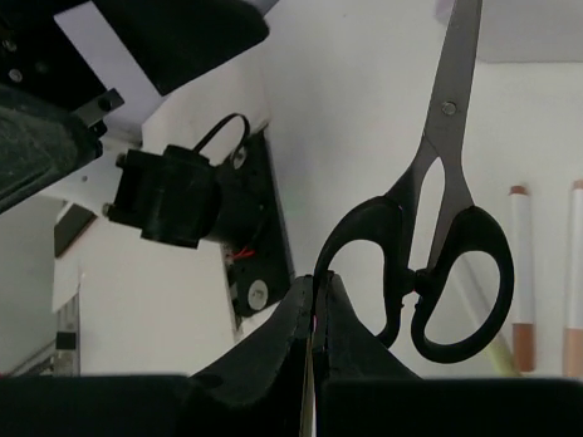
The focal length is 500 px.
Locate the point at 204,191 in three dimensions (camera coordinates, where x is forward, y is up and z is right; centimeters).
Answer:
(44.4, 2.4, -7.6)

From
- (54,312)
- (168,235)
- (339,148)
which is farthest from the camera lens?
(54,312)

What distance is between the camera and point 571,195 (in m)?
0.30

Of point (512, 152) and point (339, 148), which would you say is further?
point (339, 148)

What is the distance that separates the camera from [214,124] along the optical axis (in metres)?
0.65

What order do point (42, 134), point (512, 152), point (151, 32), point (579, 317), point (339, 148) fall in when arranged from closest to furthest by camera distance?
point (42, 134) < point (151, 32) < point (579, 317) < point (512, 152) < point (339, 148)

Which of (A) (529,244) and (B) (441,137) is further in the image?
(A) (529,244)

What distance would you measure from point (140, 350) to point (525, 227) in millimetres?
535

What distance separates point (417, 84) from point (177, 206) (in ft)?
0.75

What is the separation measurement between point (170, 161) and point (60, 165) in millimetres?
296

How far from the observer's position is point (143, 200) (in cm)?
42.7

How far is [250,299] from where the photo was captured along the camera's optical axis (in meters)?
0.51

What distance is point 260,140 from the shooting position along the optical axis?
0.56m

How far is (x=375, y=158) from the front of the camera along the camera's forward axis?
1.423 feet

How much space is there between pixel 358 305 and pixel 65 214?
806 millimetres

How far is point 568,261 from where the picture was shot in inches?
11.55

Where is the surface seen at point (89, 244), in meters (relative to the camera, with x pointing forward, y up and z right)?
(0.892, -0.045, -0.347)

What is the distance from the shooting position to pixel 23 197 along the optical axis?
0.501 feet

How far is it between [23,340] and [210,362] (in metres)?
1.24

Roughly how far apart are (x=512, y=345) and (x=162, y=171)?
302 millimetres

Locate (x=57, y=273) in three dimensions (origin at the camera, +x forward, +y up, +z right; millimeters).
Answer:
(984, -104, -444)

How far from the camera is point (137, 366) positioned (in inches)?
26.51

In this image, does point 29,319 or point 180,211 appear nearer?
point 180,211
